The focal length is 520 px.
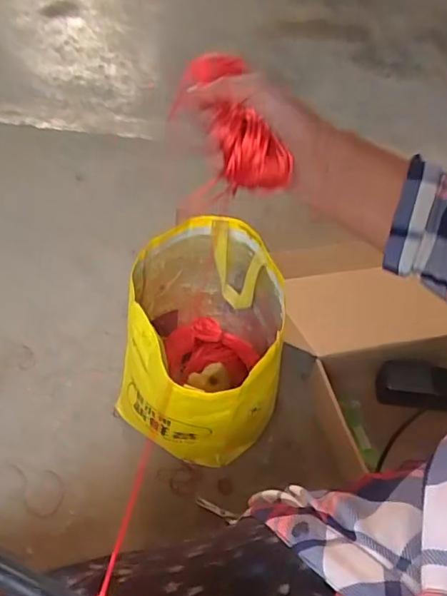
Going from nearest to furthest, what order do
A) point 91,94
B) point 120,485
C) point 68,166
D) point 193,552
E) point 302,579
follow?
1. point 302,579
2. point 193,552
3. point 120,485
4. point 68,166
5. point 91,94

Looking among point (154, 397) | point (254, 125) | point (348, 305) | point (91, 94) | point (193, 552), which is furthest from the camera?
point (91, 94)

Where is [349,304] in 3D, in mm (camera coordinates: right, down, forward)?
(248, 15, 1036)

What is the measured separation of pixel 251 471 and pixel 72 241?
0.554 m

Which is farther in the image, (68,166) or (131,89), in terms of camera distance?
(131,89)

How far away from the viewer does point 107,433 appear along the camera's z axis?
30.50 inches

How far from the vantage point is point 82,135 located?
4.236ft

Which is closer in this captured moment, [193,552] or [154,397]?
[193,552]

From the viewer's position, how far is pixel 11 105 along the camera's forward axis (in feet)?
4.700

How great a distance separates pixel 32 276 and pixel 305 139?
687mm

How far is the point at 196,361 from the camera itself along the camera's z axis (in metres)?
0.830

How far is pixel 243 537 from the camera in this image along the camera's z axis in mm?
361

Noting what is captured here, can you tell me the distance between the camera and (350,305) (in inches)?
40.84

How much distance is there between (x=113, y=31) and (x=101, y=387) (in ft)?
4.757

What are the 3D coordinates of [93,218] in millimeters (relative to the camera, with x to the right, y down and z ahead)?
(-307, -187, 1236)

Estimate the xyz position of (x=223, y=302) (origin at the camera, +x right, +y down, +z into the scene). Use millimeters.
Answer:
(0, 9, 850)

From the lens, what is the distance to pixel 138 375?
64.8 cm

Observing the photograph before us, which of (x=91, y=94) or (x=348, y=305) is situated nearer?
(x=348, y=305)

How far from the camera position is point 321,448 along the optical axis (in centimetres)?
78.8

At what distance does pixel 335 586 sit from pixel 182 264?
56.4cm

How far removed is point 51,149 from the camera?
126.8 cm

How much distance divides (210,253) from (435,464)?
54.1 cm

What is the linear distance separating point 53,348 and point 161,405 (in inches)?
13.35
